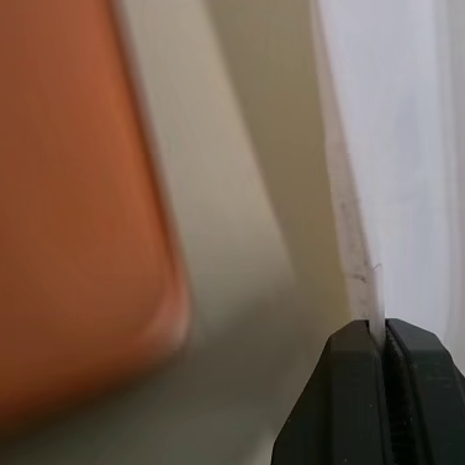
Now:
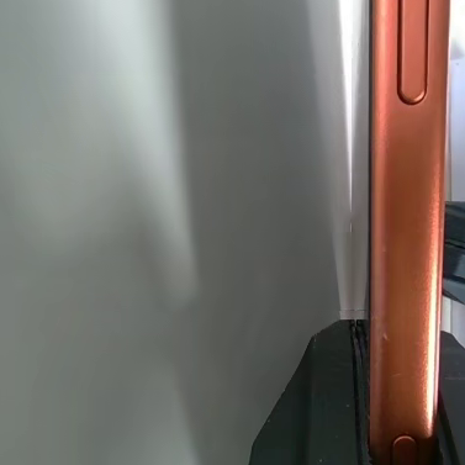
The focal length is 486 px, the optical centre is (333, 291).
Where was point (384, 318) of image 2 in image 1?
moved
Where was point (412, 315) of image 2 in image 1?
moved
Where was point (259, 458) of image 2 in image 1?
on the gripper
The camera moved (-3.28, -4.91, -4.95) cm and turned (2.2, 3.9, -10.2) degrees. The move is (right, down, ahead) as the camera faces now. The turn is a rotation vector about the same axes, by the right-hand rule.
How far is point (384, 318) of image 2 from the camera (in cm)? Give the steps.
Match in image 1: it moved, so can't triangulate
Depth ≈ 6.2 cm
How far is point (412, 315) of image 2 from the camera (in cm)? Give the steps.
Match in image 1: it moved, so can't triangulate
Depth ≈ 6.2 cm
